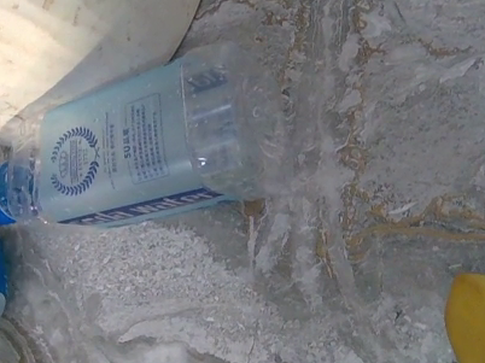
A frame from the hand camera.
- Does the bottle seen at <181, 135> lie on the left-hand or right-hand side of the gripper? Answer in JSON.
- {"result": "left"}
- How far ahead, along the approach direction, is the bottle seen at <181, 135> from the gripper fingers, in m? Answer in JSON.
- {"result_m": 0.083}
